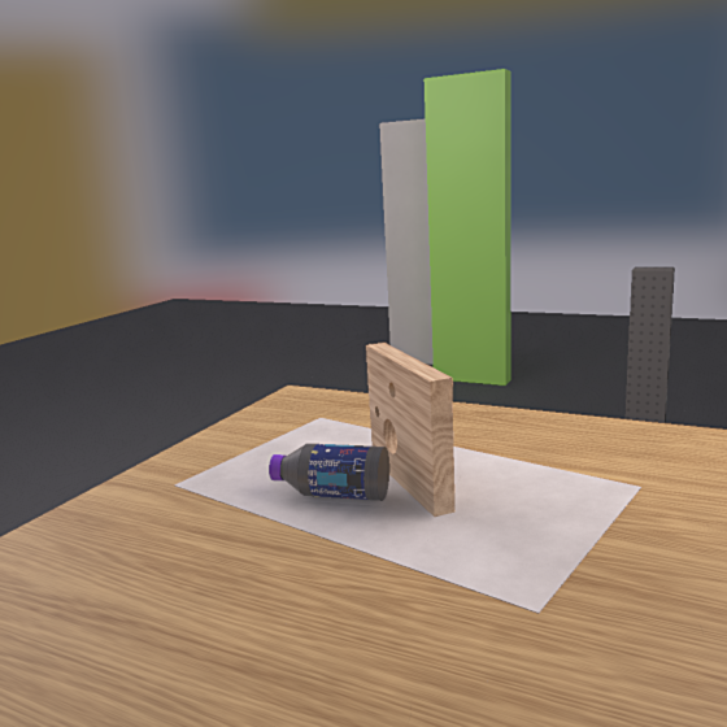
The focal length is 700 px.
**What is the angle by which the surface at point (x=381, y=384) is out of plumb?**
0°

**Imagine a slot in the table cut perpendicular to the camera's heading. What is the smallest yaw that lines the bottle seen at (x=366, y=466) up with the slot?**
15°

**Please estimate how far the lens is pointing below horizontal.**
15°

